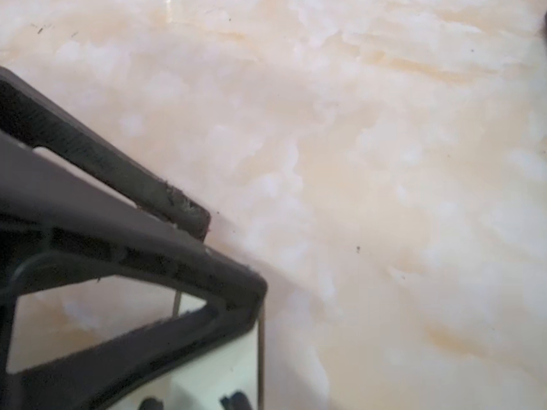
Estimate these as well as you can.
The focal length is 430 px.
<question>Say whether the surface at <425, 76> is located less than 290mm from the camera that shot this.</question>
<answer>Yes.</answer>
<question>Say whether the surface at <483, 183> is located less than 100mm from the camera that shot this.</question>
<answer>No.</answer>
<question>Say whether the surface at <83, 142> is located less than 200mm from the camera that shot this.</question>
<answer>Yes.</answer>
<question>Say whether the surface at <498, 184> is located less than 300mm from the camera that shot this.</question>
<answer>Yes.</answer>
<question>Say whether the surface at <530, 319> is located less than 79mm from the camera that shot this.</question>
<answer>No.</answer>
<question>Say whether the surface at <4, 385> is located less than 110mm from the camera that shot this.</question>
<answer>Yes.</answer>
